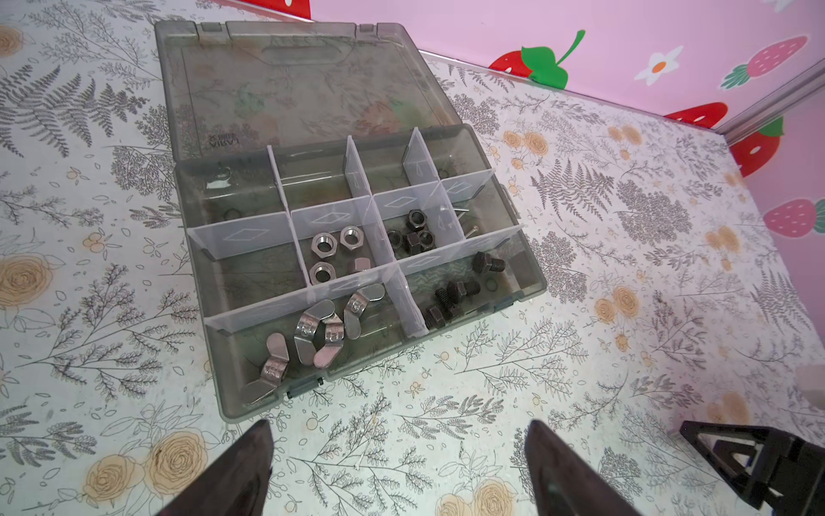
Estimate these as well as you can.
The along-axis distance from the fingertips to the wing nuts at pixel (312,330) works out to 134 mm.
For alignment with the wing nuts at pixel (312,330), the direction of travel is left.
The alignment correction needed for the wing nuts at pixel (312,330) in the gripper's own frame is 77 mm left and 68 mm down.
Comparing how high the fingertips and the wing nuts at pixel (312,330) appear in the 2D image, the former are lower.
